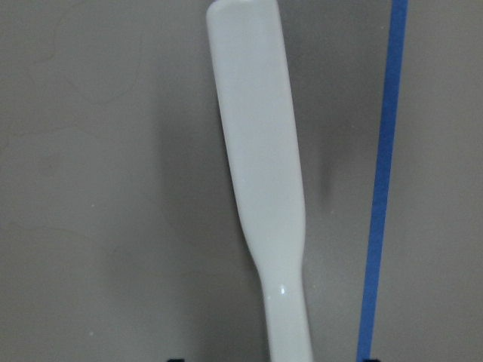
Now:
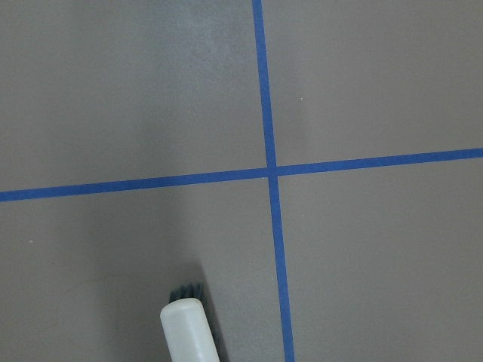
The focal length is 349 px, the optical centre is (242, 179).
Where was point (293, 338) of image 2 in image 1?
[396, 125]
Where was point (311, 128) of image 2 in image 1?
out of view
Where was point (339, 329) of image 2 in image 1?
[469, 122]
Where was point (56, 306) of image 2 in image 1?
[51, 30]
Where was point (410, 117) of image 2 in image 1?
out of view
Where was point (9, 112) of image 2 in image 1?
out of view
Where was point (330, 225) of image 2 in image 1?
out of view
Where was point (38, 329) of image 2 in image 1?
[27, 62]
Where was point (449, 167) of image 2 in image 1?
out of view
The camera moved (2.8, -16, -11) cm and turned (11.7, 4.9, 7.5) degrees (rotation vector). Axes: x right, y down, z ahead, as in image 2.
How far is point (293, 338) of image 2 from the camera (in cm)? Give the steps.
Match in image 1: (396, 125)
Lens distortion: small
Without the rotation = (396, 125) rotated by (-11.7, -4.9, -7.5) degrees = (356, 180)
Shift in y = 180 - 338 = -158 px
Pixels from centre = 180 - 179 = 1 px
Depth = (focal length × move down - pixels from centre × move ahead) / shift = (349 × (-16) - 1 × (-11)) / (-158) = (-5584 - (-11)) / (-158) = -5573 / (-158) = 35.3 cm
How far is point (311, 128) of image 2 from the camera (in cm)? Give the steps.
Match in image 1: out of view, so can't triangulate
Depth ≈ 36.0 cm
